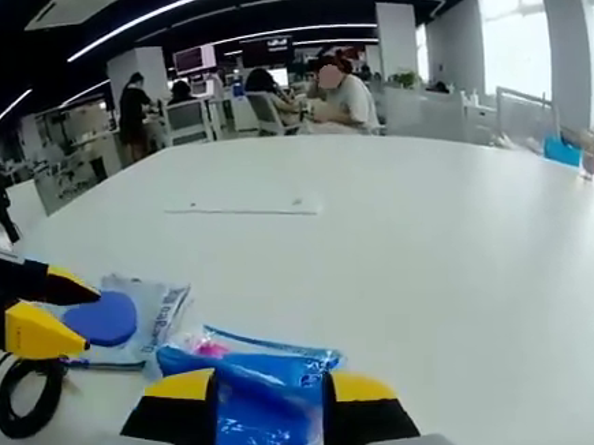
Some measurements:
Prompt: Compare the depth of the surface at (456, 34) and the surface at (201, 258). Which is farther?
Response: The surface at (456, 34).

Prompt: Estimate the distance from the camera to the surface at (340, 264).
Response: Close to 326 mm.

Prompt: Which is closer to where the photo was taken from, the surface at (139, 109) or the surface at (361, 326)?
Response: The surface at (361, 326) is in front.

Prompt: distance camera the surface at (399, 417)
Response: 64 mm from the camera.

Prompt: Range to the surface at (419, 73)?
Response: 4698 mm, roughly.

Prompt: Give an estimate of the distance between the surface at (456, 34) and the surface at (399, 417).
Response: Somewhere around 5418 mm.

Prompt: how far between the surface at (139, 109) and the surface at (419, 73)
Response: 4878 mm

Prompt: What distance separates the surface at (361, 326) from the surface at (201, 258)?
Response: 220 mm or so.

